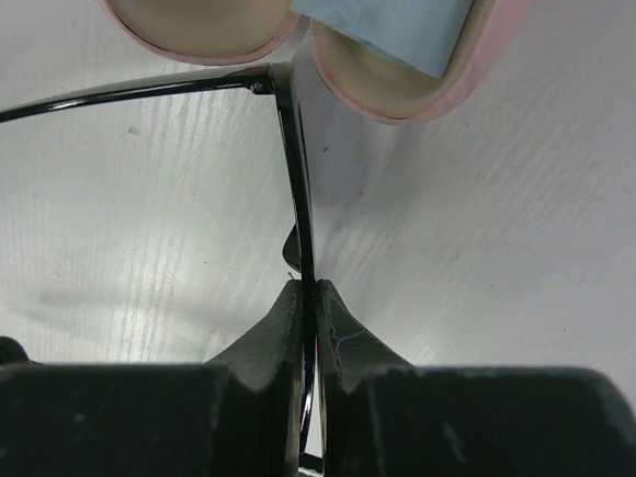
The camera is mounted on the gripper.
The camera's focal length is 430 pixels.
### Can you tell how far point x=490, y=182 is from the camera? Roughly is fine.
0.15 m

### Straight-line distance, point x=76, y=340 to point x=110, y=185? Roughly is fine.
0.10 m

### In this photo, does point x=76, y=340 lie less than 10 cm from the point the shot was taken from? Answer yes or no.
No

